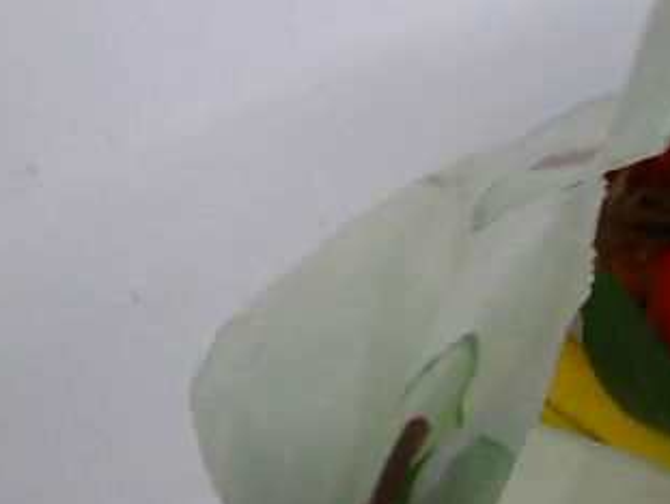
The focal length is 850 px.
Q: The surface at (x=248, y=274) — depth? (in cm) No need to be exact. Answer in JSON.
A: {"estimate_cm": 50}
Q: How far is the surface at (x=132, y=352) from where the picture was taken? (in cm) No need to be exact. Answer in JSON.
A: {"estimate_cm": 50}
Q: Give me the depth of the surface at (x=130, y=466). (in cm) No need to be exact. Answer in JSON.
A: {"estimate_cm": 48}
